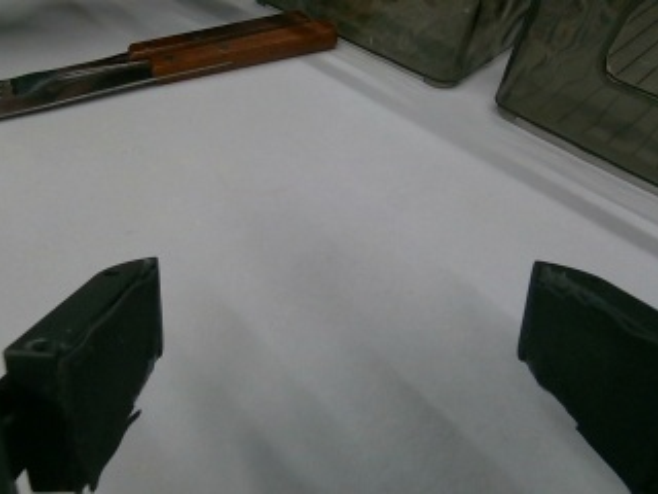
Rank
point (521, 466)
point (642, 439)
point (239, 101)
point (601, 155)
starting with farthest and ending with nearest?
point (239, 101) → point (601, 155) → point (521, 466) → point (642, 439)

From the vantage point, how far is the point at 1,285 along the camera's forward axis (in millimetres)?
140

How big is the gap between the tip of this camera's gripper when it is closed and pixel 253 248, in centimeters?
5.0

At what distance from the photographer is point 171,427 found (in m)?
0.11

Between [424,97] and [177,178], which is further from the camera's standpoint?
[424,97]

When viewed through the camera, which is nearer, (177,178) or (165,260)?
(165,260)

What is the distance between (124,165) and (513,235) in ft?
0.50

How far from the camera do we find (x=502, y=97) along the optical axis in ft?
0.66

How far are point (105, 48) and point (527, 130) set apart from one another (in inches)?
8.80

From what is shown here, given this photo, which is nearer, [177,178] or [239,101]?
[177,178]

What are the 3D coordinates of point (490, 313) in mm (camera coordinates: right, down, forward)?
(49, 21, 141)

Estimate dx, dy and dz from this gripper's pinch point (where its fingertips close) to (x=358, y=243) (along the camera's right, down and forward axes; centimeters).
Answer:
(1.0, -0.8, 4.4)

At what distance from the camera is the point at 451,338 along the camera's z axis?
0.444 ft

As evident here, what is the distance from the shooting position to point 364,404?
0.12 m

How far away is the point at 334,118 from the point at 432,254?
84mm

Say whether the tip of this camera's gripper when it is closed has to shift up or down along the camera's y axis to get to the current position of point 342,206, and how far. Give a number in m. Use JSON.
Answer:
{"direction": "up", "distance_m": 0.022}

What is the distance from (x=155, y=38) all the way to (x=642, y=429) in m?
0.28

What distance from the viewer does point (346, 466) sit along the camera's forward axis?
111 millimetres

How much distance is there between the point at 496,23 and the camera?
0.21m

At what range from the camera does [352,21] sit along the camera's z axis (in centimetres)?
23.2

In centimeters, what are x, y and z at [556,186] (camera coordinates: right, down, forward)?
(8.8, -2.4, 18.0)

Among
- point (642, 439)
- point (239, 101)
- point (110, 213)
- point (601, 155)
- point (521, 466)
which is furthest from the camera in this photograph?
point (239, 101)

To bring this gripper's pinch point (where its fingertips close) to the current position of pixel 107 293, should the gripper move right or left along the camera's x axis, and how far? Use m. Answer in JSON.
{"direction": "left", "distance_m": 0.036}

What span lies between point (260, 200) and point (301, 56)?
10.8 centimetres

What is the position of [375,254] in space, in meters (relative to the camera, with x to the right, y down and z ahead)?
(0.015, 0.002, 0.154)

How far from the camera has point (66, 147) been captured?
0.612ft
